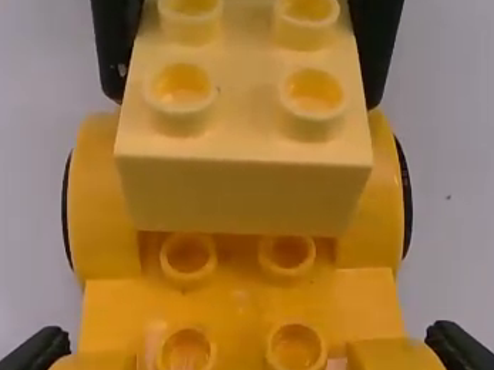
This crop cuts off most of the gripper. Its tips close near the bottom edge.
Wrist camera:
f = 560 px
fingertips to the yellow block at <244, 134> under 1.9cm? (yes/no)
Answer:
no
